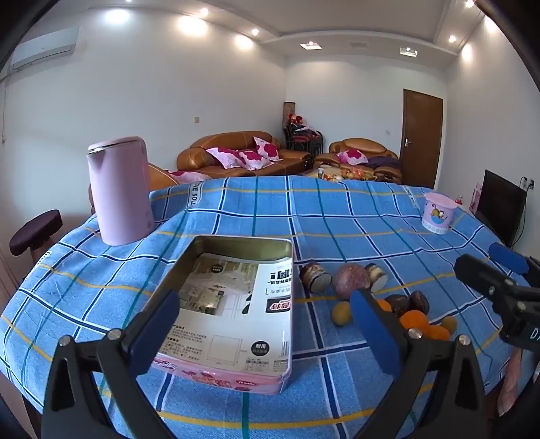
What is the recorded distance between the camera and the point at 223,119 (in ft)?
9.203

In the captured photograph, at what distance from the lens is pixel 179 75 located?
1.921 m

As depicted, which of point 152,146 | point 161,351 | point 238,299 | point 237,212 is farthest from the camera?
point 152,146

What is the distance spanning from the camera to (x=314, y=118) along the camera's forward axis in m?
3.879

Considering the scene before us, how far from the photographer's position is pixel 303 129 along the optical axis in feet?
12.062

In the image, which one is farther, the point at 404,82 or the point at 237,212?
the point at 404,82

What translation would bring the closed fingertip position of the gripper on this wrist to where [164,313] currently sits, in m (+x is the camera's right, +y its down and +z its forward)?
(-0.048, 0.005, -0.045)

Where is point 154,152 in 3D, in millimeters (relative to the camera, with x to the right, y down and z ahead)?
(-1306, -936, 2094)

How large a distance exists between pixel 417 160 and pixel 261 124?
3217 millimetres

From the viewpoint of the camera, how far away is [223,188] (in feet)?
1.606

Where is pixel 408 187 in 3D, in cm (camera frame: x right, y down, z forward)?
(45.7, -13.7, 52.6)

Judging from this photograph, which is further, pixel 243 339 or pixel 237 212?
pixel 237 212

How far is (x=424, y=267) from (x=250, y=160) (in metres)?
2.486

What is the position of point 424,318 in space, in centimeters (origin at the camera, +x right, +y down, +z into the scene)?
(17.2, 9.4, 15.7)

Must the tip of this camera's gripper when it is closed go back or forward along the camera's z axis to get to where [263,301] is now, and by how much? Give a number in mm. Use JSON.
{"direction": "forward", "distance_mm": 118}

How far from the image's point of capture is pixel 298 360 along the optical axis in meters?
0.177

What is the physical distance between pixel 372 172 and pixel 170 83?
3.013 meters

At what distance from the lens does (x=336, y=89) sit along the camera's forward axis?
11.024ft

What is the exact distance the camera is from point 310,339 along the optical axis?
198 millimetres

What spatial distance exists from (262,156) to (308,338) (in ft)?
9.277

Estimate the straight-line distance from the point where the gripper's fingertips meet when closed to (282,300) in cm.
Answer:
13.1

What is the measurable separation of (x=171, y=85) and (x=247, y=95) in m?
1.519

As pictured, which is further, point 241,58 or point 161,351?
point 241,58

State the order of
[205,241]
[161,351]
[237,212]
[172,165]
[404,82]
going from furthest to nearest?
1. [404,82]
2. [172,165]
3. [237,212]
4. [205,241]
5. [161,351]

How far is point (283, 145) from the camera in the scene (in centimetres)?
412.2

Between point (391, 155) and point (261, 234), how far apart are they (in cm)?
393.5

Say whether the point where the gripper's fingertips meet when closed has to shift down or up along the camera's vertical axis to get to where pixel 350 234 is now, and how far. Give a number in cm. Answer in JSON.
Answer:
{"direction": "up", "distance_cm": 2.9}
